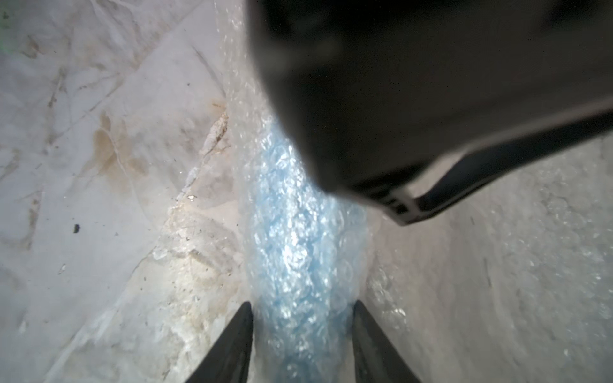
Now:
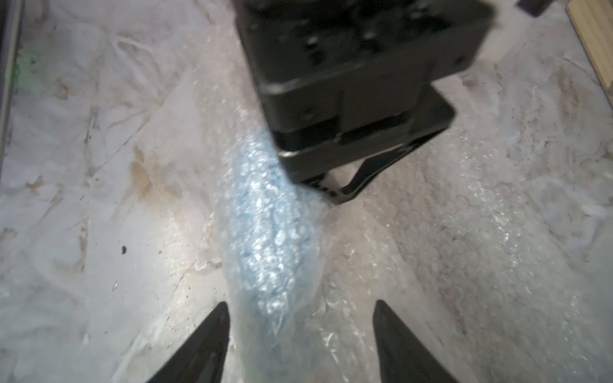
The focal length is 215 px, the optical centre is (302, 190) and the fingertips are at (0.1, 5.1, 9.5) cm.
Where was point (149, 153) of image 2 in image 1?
[117, 121]
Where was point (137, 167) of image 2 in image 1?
[101, 136]
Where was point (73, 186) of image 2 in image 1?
[31, 153]
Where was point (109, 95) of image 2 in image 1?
[81, 55]
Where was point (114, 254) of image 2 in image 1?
[66, 233]
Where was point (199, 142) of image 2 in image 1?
[174, 112]
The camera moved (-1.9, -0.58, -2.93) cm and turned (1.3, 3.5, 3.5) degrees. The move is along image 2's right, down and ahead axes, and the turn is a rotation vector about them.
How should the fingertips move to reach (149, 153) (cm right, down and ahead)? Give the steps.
Same point in image 1: (117, 121)
Lens distortion: small
Corrected for the turn = (117, 121) rotated by (-1.3, -3.5, -3.5) degrees = (90, 135)
Shift in x = 90 - 149 = -59 px
Pixels from centre = 90 - 302 = -212 px
Depth = (focal length * move right - pixels from centre * move ahead) / shift = (215 * (-1.9) - (-212) * (-2.93)) / (-59) = (-408.5 - 621.16) / (-59) = -1029.66 / (-59) = 17.5 cm
Right of the camera: about -12.5 cm
Down from the camera: about -2.8 cm
From the fingertips = (right, down, depth) - fingertips = (-12.5, -2.8, 17.5) - (0.1, 5.1, 9.5) = (-12.6, -7.9, 8.0) cm
Would closing now pinch that exact spot? no
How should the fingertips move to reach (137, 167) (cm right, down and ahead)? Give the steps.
Same point in image 1: (101, 136)
Lens distortion: small
Corrected for the turn = (101, 136) rotated by (-1.3, -3.5, -3.5) degrees = (73, 151)
Shift in x = 73 - 137 = -64 px
Pixels from centre = 73 - 302 = -229 px
Depth = (focal length * move right - pixels from centre * move ahead) / shift = (215 * (-1.9) - (-229) * (-2.93)) / (-64) = (-408.5 - 670.97) / (-64) = -1079.47 / (-64) = 16.9 cm
Right of the camera = (x - centre x) * depth / focal length = (137 - 302) * 16.9 / 215 = -13.0 cm
Down from the camera = (y - centre y) * depth / focal length = (167 - 190) * 16.9 / 215 = -1.8 cm
From the fingertips = (right, down, depth) - fingertips = (-13.0, -1.8, 16.9) - (0.1, 5.1, 9.5) = (-13.1, -6.9, 7.4) cm
Would closing now pinch that exact spot? no
